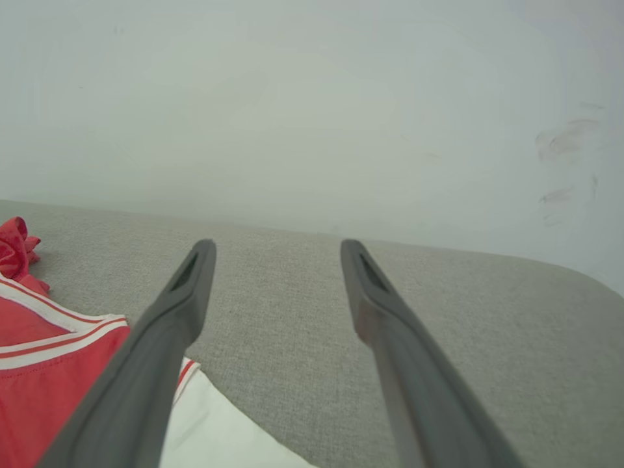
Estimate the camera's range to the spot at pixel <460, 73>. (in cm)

49.8

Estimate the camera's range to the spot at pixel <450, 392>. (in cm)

6.5

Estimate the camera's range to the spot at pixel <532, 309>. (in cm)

34.0

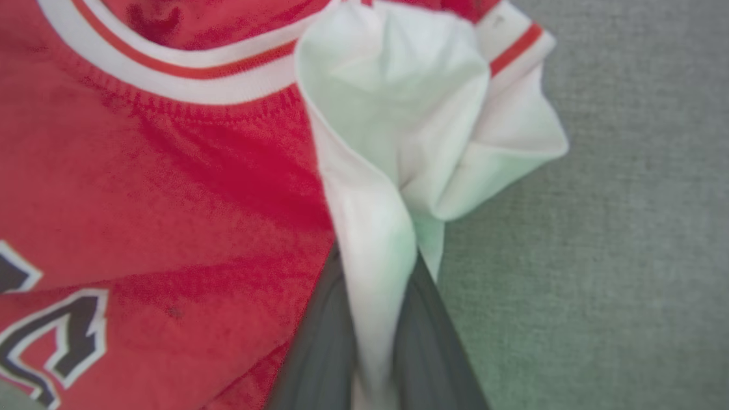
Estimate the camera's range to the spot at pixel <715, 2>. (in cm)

10.7

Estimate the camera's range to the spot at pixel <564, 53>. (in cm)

11.0

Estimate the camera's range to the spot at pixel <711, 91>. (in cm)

10.4

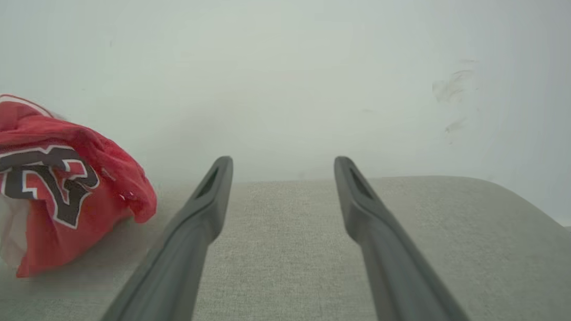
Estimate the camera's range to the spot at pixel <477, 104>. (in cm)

56.7

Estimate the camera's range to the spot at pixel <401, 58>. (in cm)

53.1

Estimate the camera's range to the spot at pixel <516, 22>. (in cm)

49.3

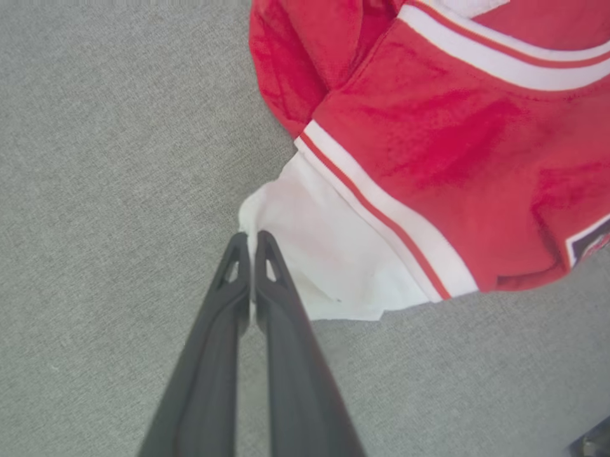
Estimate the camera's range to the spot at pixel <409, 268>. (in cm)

15.2

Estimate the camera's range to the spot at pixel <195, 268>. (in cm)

17.9

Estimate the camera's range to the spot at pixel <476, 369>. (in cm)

19.8

